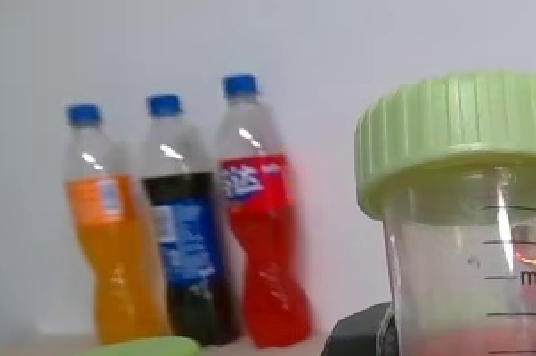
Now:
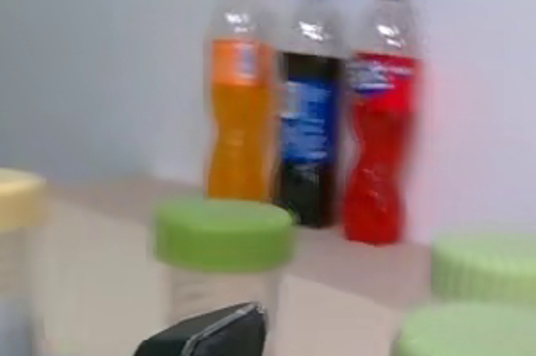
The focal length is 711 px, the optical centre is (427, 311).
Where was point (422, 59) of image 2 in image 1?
[288, 153]
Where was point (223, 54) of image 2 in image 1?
[84, 195]
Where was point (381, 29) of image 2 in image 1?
[242, 133]
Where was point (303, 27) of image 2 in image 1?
[163, 149]
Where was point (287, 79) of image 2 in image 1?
[155, 205]
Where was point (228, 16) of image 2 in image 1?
[84, 156]
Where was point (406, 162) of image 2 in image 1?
[299, 256]
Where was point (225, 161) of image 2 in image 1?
[112, 301]
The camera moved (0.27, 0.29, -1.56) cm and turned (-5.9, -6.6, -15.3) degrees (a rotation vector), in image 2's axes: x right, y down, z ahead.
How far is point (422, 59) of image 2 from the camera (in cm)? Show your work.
Same point in image 1: (288, 153)
Lens distortion: small
Without the rotation = (288, 153) rotated by (5.9, 6.6, 15.3) degrees = (425, 56)
Parallax in x = 425 - 422 = 3 px, too small to triangulate
Depth ≈ 66.9 cm
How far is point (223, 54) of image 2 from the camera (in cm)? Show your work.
Same point in image 1: (84, 195)
Lens distortion: small
Without the rotation = (84, 195) rotated by (5.9, 6.6, 15.3) degrees = (222, 51)
Parallax in y = 51 - 54 = -3 px, too small to triangulate
Depth ≈ 71.7 cm
